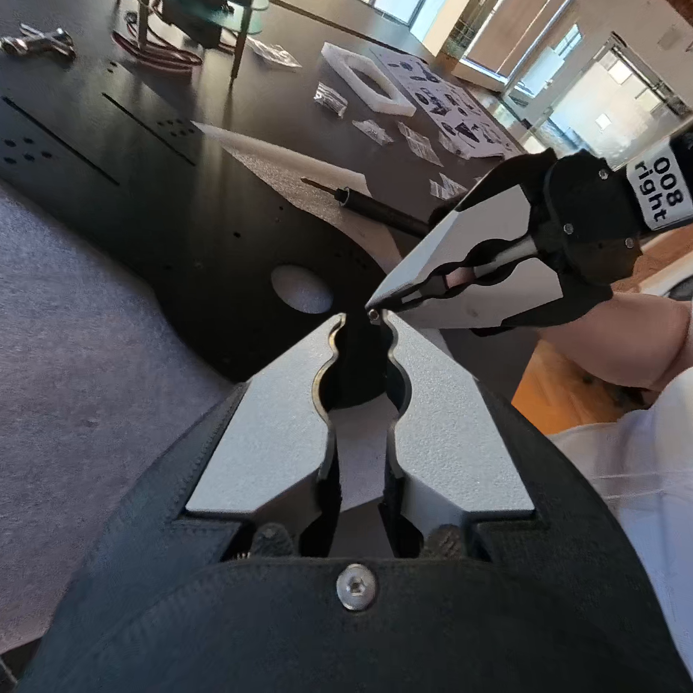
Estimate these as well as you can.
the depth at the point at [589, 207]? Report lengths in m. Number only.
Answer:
0.175
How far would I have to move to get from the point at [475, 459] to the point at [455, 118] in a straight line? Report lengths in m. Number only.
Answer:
0.796
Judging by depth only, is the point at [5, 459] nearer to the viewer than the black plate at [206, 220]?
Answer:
yes
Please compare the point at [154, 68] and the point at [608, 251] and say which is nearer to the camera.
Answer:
point at [608, 251]
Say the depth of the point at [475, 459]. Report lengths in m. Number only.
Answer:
0.072
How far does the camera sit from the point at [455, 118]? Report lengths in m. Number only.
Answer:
0.676
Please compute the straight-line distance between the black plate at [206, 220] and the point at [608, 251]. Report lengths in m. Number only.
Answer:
0.225
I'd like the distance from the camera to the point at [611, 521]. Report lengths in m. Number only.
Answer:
0.059
